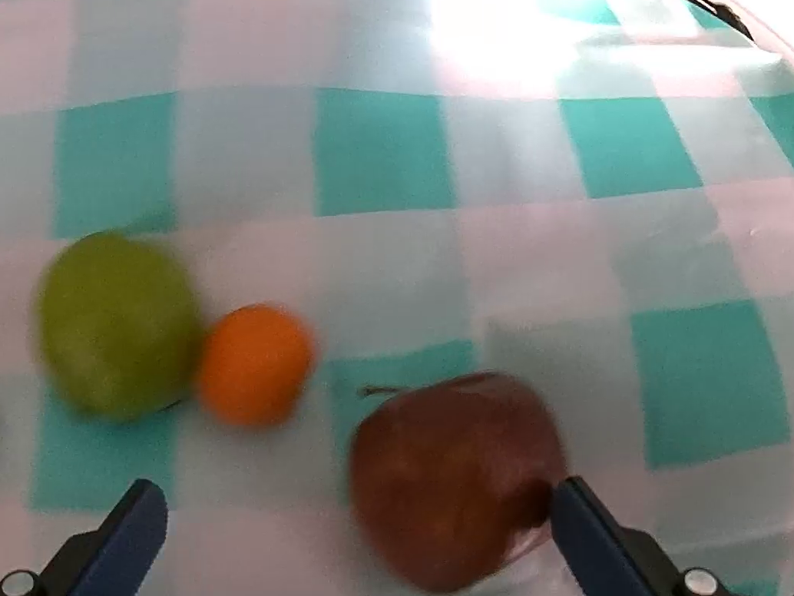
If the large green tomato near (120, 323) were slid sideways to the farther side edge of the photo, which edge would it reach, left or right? right
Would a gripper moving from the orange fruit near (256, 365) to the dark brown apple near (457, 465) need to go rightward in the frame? yes
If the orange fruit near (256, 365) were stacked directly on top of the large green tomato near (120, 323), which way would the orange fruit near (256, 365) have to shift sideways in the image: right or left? left
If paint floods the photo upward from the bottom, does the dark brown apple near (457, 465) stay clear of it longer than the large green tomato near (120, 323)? no
